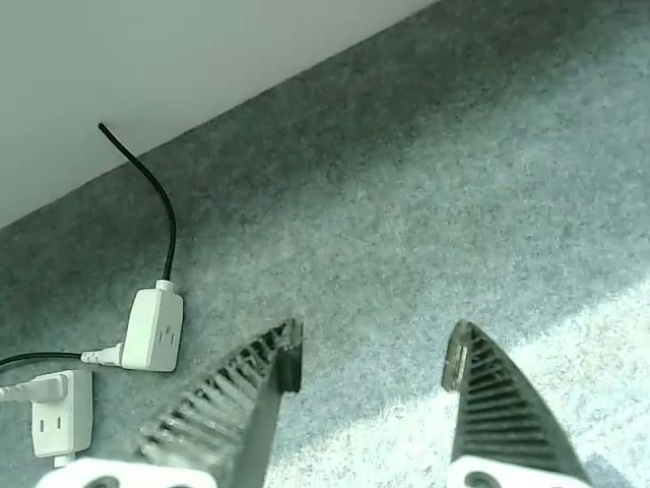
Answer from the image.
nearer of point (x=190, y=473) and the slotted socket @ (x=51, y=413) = point (x=190, y=473)
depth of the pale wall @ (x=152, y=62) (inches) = 11.8
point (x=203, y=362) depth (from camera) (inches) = 11.6
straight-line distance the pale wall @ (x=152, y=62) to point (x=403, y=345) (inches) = 9.5
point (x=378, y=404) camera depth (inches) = 10.4
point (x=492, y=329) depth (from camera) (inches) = 10.4
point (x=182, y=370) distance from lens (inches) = 11.6
